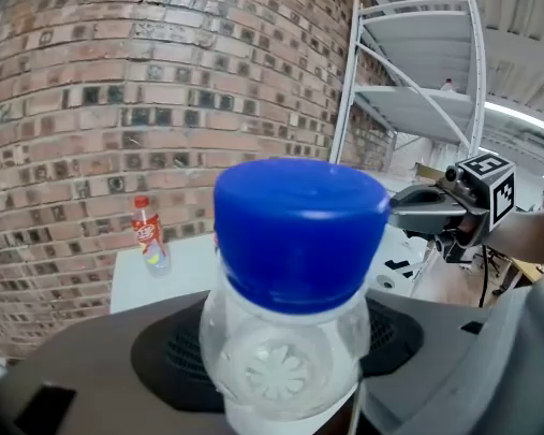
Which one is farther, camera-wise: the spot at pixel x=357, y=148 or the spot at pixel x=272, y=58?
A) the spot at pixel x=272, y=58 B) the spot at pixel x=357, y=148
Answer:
B)
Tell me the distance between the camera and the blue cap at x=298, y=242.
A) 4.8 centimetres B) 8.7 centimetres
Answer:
A)
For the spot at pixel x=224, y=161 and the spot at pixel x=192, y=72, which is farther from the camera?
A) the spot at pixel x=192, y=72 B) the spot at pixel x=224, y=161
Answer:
B)
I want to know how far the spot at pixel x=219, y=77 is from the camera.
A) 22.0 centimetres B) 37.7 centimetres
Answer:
B)
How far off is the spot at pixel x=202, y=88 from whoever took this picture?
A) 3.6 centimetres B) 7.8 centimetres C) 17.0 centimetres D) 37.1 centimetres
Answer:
D)
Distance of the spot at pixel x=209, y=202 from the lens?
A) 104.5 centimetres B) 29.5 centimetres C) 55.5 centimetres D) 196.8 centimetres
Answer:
C)
